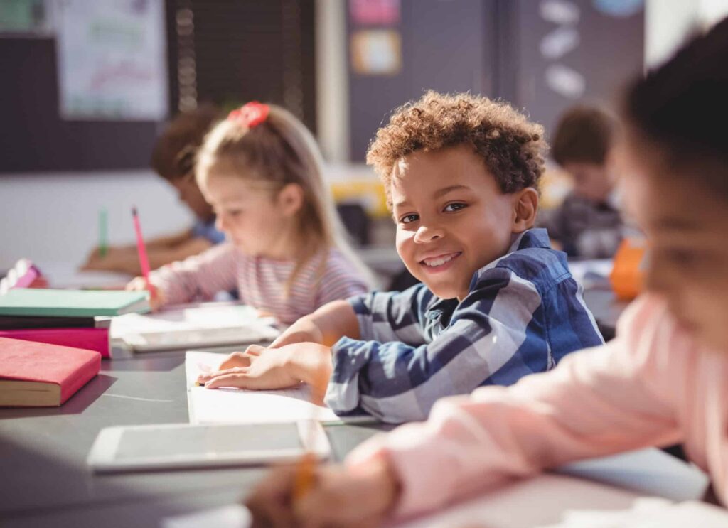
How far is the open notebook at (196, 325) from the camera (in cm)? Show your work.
Endpoints: (110, 336), (276, 319)
Actual size ≈ 29.3 cm
Size in the image = √((276 − 110)² + (336 − 319)²) = 167 px
Focal length ≈ 790 px
Distance from the camera = focal length × actual size ÷ size in the image = 790 × 29.3 ÷ 167 = 138.6 cm
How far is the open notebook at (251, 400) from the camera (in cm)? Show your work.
Endpoints: (188, 416), (338, 417)
Actual size ≈ 17.4 cm
Size in the image = √((338 − 188)² + (417 − 416)²) = 150 px
Distance from the camera = focal length × actual size ÷ size in the image = 790 × 17.4 ÷ 150 = 91.6 cm
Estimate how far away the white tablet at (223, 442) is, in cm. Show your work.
Endpoints: (90, 451), (328, 440)
Actual size ≈ 23.2 cm
Size in the image = √((328 − 90)² + (451 − 440)²) = 238 px
Distance from the camera = focal length × actual size ÷ size in the image = 790 × 23.2 ÷ 238 = 77.0 cm
